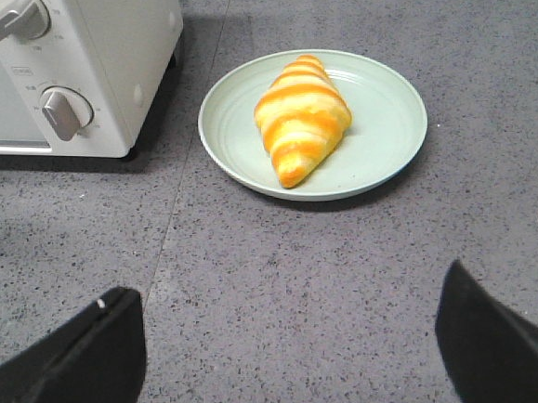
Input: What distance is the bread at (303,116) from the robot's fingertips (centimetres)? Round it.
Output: Roughly 27 centimetres.
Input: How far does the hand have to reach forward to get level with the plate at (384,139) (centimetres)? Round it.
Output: About 30 centimetres.
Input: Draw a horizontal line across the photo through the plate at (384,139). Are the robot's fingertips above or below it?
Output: Below.
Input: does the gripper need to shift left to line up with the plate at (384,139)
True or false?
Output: false
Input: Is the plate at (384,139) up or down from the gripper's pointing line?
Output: Down.
